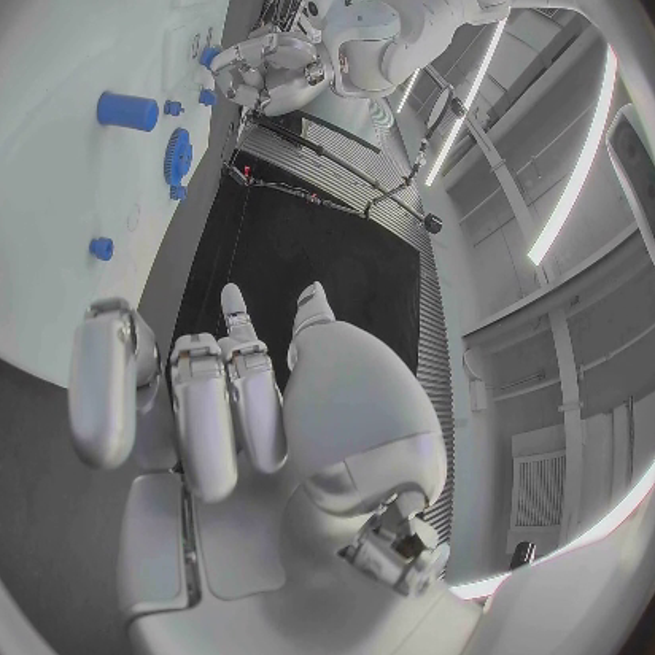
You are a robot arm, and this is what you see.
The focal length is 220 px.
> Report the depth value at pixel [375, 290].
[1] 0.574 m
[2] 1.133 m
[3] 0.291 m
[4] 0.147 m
[2]
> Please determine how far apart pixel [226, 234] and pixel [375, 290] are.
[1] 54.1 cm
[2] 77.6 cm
[2]
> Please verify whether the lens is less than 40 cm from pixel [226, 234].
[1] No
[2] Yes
[1]
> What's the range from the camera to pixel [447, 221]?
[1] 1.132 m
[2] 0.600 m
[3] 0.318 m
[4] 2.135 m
[4]
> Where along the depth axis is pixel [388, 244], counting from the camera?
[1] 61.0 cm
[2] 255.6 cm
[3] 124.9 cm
[3]
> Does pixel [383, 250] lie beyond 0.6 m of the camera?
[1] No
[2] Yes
[2]
